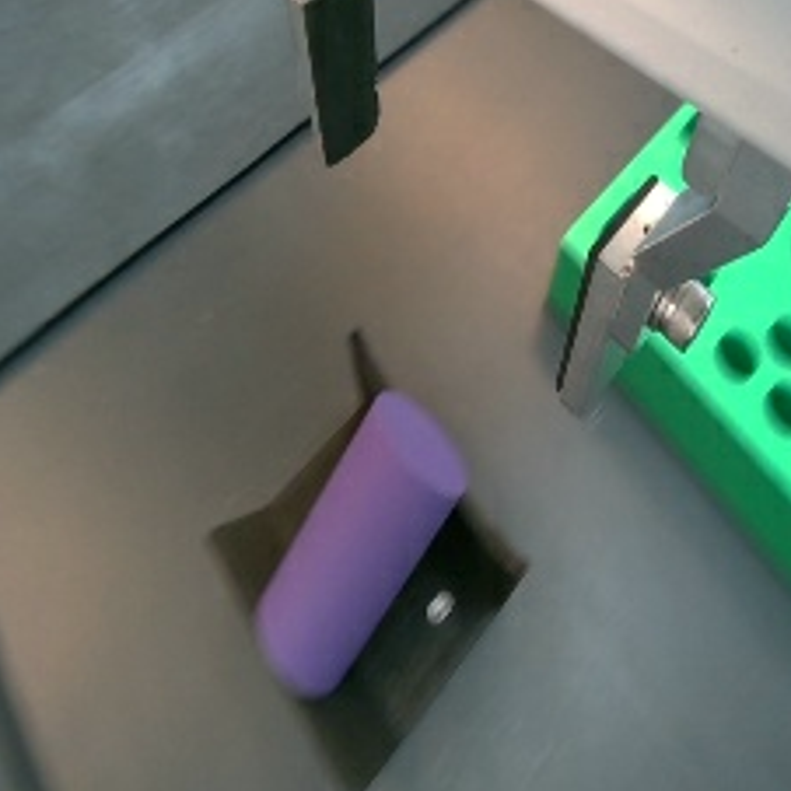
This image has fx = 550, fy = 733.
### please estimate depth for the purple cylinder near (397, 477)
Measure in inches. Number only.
8.7

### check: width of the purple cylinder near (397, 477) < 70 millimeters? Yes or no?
yes

